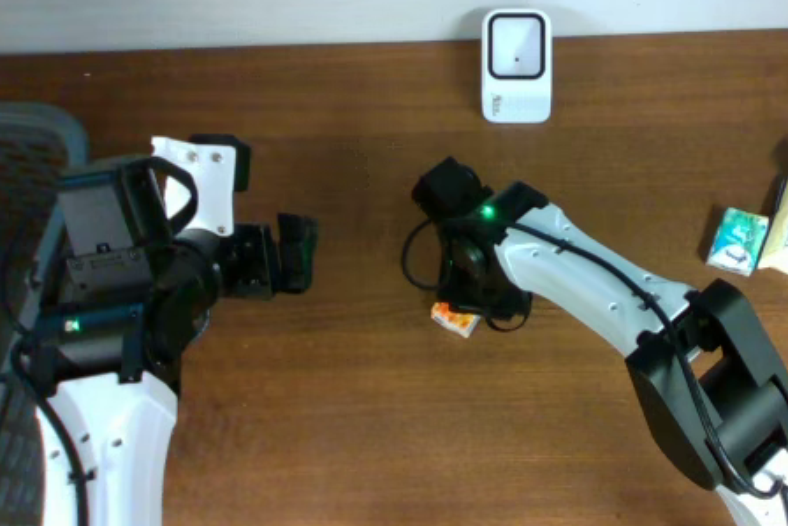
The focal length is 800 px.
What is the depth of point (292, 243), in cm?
65.2
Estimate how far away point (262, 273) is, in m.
0.643
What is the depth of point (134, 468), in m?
0.445
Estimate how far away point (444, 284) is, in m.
0.842
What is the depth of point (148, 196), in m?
0.539
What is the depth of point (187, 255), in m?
0.589
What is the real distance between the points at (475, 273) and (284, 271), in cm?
16.0
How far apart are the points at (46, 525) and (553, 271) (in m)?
0.362
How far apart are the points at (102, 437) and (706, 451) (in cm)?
36.7
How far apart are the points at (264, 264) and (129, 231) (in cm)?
13.4
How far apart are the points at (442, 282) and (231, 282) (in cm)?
25.7
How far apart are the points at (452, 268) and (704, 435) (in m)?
0.388
